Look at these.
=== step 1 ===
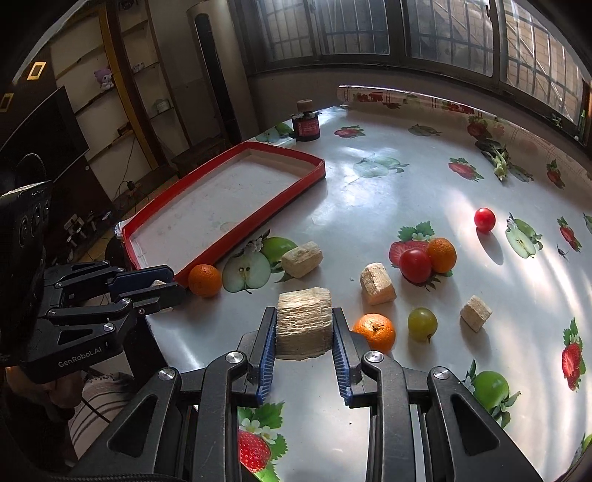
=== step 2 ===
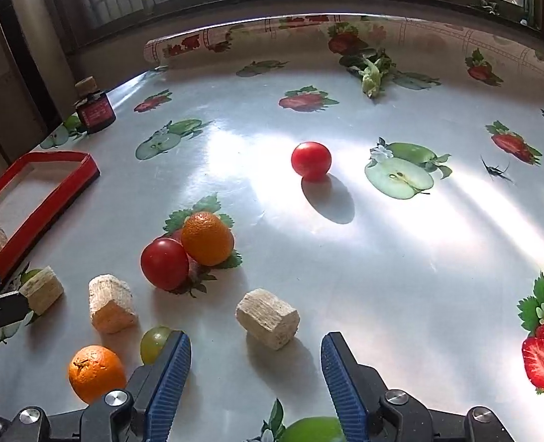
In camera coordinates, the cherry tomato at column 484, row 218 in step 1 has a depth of 21.5 centimetres.
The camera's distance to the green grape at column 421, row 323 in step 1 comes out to 16.0 centimetres.
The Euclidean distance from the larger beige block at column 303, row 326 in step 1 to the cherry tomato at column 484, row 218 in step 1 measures 26.6 centimetres.
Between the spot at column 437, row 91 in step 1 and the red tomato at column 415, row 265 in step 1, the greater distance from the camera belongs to the spot at column 437, row 91 in step 1.
